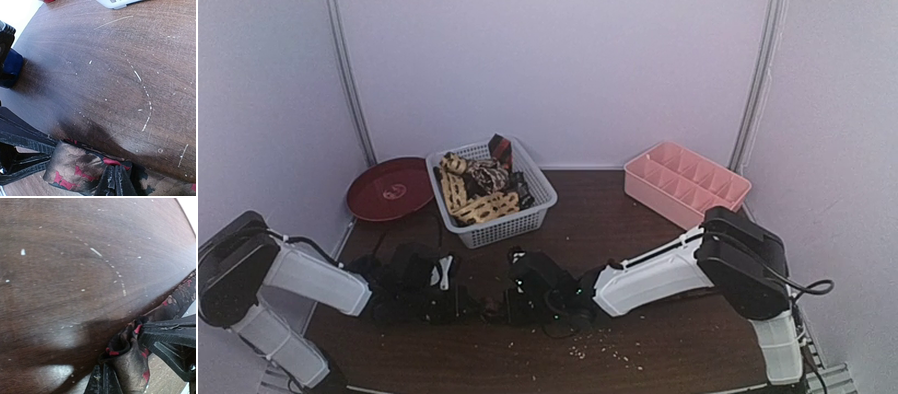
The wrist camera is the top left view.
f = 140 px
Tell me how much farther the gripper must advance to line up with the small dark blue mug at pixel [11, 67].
about 156 mm
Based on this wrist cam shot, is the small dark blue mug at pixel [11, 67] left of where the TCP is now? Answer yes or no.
yes
